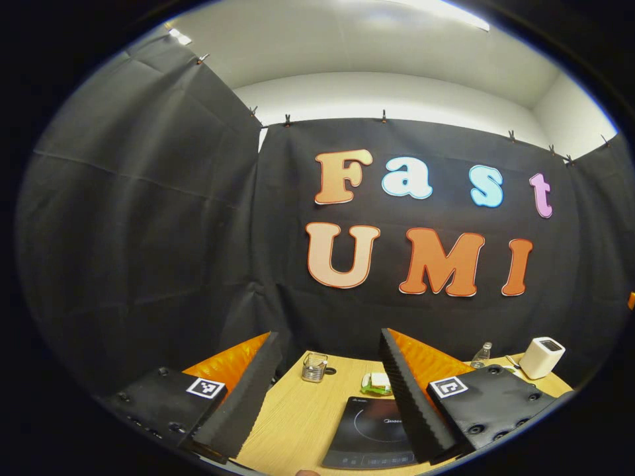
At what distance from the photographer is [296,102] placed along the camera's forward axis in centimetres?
111.8

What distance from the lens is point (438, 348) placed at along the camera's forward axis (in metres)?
0.71

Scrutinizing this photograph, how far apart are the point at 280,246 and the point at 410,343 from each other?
92.8 cm

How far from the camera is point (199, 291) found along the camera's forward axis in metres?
0.66

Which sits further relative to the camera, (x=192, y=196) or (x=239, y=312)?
(x=239, y=312)

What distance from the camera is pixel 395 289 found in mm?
804

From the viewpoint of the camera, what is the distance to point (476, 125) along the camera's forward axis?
0.86 metres

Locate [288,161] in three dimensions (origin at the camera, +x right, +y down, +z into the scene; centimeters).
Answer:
(-15.6, -45.9, 104.8)

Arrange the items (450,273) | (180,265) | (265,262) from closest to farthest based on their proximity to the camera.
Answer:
(180,265) → (450,273) → (265,262)

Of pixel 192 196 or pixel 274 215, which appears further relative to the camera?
pixel 274 215

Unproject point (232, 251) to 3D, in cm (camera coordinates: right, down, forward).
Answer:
(-37.2, 6.6, 87.1)

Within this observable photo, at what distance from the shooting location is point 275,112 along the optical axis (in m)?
1.13

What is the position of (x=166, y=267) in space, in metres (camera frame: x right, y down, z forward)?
(-0.466, 0.099, 0.525)

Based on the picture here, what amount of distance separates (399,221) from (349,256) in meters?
0.27

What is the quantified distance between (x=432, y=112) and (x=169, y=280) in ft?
5.25

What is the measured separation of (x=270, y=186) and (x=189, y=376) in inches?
41.96

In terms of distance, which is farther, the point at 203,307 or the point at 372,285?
the point at 372,285

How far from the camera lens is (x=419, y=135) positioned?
0.89 metres

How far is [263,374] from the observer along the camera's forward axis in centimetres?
9.2

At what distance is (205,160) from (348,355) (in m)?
1.10

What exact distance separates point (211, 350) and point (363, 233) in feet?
2.78

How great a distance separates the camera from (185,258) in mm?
608

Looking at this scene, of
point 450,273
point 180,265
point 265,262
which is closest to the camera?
point 180,265
